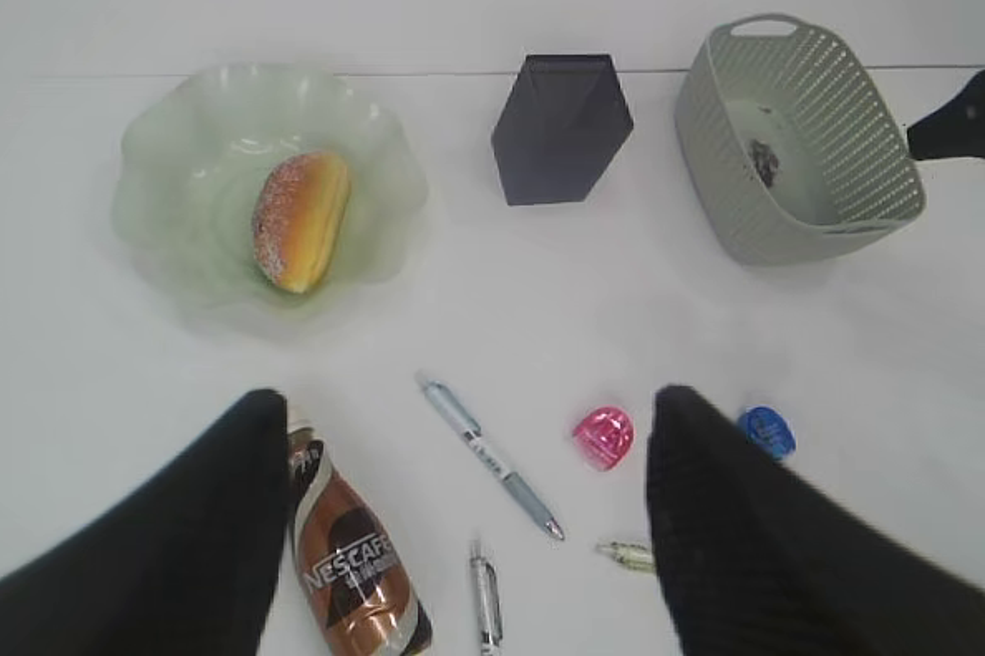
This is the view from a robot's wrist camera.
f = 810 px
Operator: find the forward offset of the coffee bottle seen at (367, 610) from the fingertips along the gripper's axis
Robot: The coffee bottle seen at (367, 610): 25.4 centimeters.
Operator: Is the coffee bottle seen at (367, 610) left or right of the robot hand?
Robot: I'm going with left.
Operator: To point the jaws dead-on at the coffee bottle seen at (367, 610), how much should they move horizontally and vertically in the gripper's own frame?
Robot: Shift 5.4 centimeters left and 29.3 centimeters down.
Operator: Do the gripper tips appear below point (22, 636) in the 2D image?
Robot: No.
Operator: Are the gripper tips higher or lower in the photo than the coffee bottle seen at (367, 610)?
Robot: In the photo, the gripper tips appear higher than the coffee bottle seen at (367, 610).
